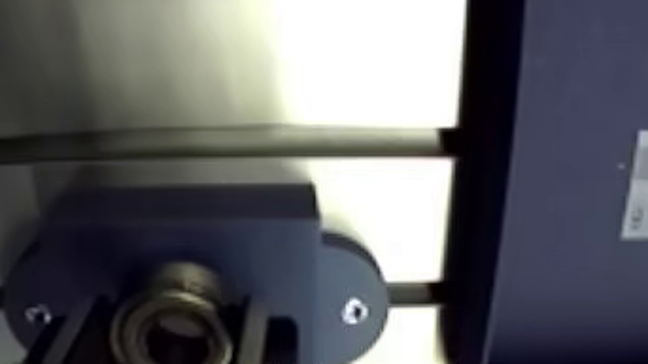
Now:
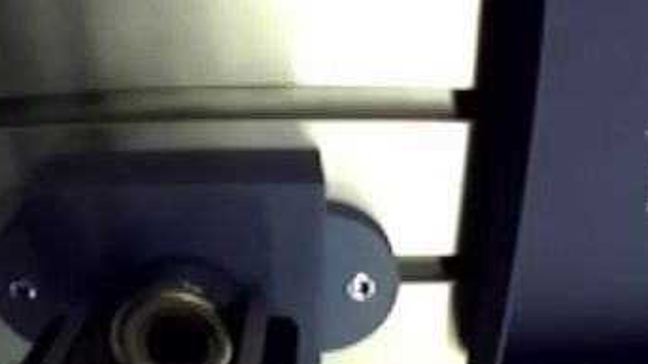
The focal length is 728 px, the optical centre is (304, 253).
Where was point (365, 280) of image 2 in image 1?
[358, 305]
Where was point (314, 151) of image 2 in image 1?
[310, 186]
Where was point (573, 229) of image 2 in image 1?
[551, 255]
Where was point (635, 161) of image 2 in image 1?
[609, 192]
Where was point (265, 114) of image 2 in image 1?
[264, 152]
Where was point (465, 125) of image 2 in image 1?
[450, 161]
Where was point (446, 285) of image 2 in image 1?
[434, 308]
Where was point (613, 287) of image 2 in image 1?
[589, 309]
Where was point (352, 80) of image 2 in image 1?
[344, 121]
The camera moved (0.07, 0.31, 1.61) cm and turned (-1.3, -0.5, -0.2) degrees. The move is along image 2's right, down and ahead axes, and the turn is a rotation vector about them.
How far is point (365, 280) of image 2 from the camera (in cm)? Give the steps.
Match in image 1: (358, 305)
Lens distortion: small
Without the rotation = (358, 305) rotated by (1.3, 0.5, 0.2) degrees = (364, 289)
Disparity in y = 289 - 280 = 9 px, too small to triangulate
Estimated depth ≈ 19.9 cm
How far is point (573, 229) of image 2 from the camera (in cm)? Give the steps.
Match in image 1: (551, 255)
Lens distortion: too large to triangulate
Estimated depth ≈ 19.8 cm
